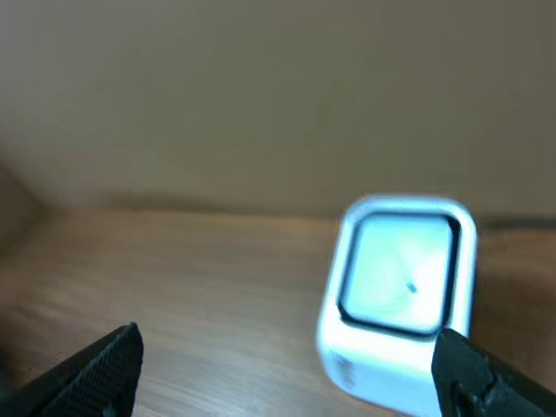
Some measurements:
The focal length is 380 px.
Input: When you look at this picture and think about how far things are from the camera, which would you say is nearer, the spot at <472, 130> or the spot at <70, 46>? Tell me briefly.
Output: The spot at <472, 130>.
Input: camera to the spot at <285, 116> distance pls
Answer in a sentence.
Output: It's roughly 34.4 centimeters from the lens.
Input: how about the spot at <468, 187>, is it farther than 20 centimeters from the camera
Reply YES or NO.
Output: YES
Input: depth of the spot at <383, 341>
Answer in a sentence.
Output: The spot at <383, 341> sits about 22.7 centimeters away.
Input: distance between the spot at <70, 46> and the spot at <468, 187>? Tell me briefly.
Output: About 42.5 centimeters, straight-line.
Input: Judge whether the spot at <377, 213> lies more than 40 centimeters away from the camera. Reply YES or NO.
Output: NO
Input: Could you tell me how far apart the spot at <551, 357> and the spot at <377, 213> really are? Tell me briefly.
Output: About 14.6 centimeters, straight-line.
